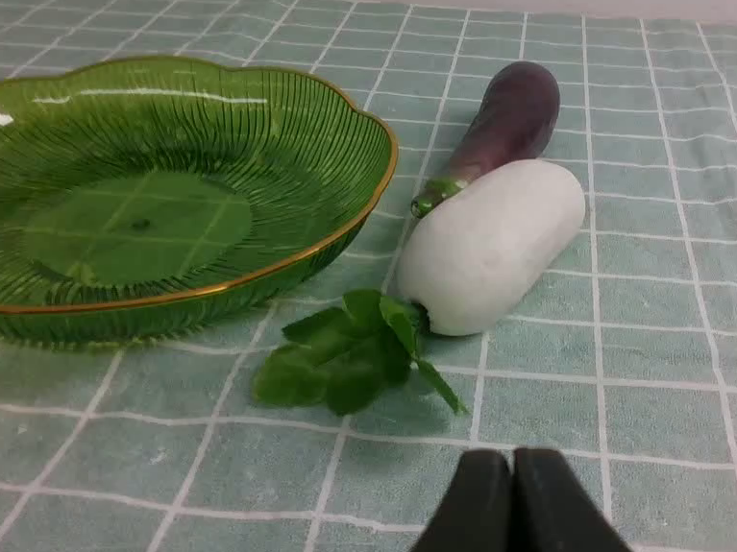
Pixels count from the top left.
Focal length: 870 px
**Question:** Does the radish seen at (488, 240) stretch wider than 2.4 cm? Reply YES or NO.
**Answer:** YES

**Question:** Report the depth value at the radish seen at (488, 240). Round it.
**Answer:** Depth: 35 cm.

